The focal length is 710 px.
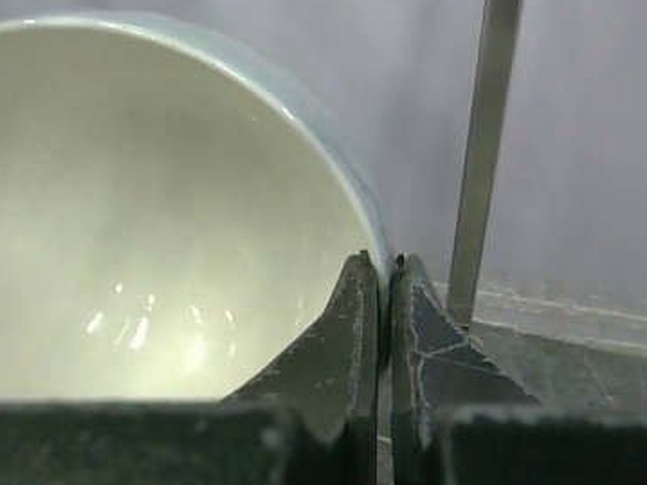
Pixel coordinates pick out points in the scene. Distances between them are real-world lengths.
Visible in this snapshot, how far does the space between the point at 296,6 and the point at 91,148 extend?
0.147m

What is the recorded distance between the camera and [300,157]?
15.0 cm

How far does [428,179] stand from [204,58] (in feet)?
0.630

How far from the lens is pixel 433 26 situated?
10.58 inches

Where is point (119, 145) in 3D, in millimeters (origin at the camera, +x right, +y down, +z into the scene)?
(-45, -22, 162)

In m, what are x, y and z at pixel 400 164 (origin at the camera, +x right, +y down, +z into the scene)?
(0.035, -0.035, 0.315)

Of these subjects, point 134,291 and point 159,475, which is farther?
point 134,291

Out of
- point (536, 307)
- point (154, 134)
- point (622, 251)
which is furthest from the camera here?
point (536, 307)

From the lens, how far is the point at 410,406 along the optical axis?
0.246ft

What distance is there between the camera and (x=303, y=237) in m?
0.162

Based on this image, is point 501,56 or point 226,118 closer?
point 226,118

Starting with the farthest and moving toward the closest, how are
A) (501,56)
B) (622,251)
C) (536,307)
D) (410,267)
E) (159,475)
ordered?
1. (536,307)
2. (622,251)
3. (501,56)
4. (410,267)
5. (159,475)

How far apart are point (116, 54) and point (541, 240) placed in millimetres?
234

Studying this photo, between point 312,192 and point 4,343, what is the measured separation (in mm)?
79

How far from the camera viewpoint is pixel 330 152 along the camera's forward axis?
137 millimetres

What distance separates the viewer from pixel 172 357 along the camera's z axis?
17.5cm

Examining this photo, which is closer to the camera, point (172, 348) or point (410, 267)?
point (410, 267)

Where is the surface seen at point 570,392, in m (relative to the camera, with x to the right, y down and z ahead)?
(0.117, 0.071, 0.327)

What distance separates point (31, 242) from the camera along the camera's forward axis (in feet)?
0.553

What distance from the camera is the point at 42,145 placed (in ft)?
0.520

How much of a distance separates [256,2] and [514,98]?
0.112m

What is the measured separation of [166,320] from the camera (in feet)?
0.578

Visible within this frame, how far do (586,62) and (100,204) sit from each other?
0.188m
